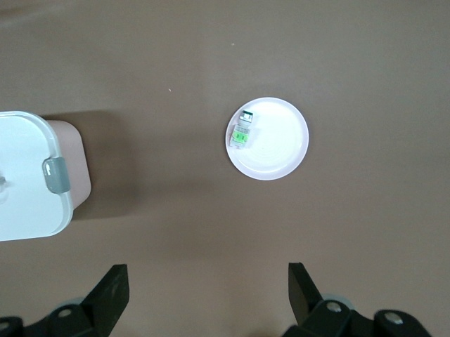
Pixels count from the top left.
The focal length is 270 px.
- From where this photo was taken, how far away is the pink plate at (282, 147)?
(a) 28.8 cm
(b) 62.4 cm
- (b)
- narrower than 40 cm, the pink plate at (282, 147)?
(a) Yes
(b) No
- (a)
